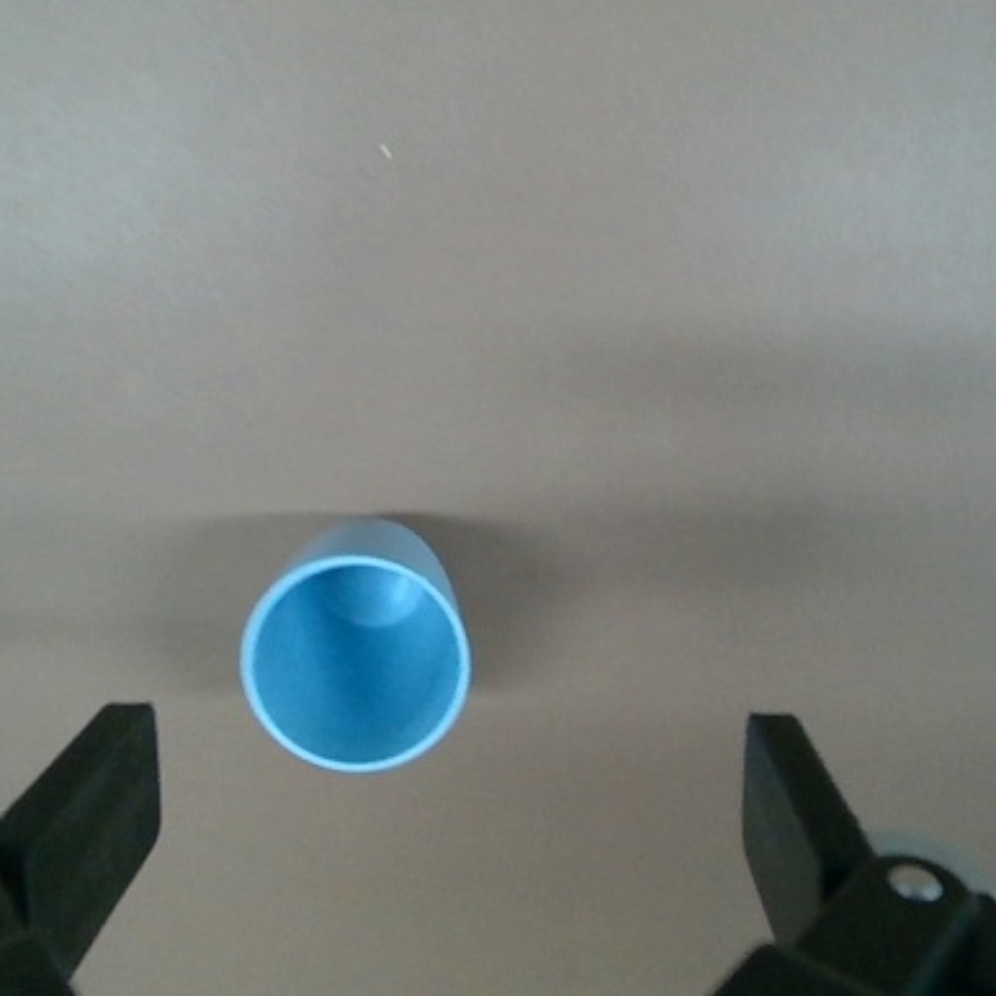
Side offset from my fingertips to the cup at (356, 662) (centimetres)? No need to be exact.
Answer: 6 left
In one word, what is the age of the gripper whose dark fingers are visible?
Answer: Unknown
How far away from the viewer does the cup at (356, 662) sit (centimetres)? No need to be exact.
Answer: 43
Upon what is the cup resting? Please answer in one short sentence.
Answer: The cup is on a plain greyish-brown surface.
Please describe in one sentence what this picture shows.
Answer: The picture shows an open blue cup on a plain greyish-brown surface, with the two dark fingers of a gripper visible at the lower corners.
